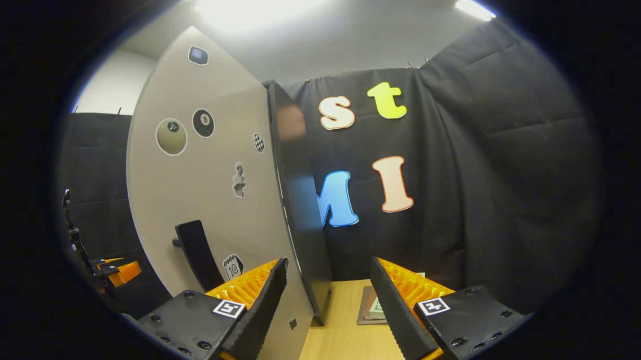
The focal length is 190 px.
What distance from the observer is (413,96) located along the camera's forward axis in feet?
2.83

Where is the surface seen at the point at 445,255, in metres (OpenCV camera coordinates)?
(0.642, 0.434, 0.683)

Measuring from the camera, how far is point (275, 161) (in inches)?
16.92

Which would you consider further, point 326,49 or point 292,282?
point 326,49

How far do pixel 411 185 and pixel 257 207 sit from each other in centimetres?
77.6

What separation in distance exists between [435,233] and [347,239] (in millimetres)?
468

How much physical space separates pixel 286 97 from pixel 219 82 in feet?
1.06

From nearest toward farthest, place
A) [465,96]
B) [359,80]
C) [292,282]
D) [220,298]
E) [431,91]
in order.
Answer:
[220,298]
[292,282]
[465,96]
[431,91]
[359,80]

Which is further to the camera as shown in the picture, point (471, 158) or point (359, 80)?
point (359, 80)

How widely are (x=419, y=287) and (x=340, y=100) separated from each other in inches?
41.14

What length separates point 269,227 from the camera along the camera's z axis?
1.115 ft

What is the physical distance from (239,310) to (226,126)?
0.937 ft

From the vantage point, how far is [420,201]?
0.81m

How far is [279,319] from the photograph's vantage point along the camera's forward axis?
0.811 feet

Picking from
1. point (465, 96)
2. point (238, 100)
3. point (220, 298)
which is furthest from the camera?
point (465, 96)

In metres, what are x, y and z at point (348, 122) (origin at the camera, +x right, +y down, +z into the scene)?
(0.147, -0.352, 0.920)

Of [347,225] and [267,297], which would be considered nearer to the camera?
[267,297]

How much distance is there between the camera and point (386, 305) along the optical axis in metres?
0.09

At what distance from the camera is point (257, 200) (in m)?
0.32

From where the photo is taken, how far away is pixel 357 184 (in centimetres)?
88.2

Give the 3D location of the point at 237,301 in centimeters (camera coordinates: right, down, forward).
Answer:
(-4.9, 7.9, 7.3)

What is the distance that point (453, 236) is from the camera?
664 mm

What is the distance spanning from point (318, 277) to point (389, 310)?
0.52m
